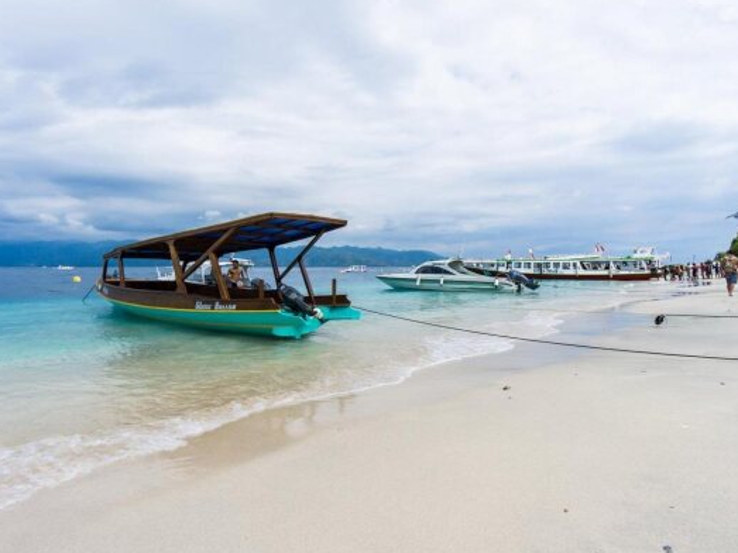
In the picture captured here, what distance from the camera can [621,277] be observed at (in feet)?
162

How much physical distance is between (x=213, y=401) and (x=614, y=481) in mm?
5406

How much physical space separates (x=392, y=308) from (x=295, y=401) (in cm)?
1889

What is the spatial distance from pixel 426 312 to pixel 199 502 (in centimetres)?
1914

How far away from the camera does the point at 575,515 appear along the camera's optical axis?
3.05 m

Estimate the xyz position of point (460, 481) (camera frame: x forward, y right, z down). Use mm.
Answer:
(3682, 704, 1576)

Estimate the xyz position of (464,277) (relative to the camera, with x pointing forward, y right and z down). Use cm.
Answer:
(3765, 754, 7)

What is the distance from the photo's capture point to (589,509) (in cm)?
312

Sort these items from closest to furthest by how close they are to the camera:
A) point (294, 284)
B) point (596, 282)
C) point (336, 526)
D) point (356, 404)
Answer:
point (336, 526)
point (356, 404)
point (596, 282)
point (294, 284)

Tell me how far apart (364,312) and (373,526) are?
2000 centimetres

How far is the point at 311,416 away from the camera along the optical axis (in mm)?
6022

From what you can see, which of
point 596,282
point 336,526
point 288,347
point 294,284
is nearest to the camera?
point 336,526

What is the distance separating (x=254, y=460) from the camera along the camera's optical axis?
453 centimetres

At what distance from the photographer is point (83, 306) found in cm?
2813

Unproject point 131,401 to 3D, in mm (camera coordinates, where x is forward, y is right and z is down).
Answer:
(7236, -3541, 1869)

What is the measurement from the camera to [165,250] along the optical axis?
19420 millimetres

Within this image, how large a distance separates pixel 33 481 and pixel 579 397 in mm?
5973

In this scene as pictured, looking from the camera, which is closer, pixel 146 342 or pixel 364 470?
pixel 364 470

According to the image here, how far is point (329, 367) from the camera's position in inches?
379

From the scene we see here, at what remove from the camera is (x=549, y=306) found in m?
23.7

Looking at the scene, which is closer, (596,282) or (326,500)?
(326,500)

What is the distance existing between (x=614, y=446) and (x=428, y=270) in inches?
1401
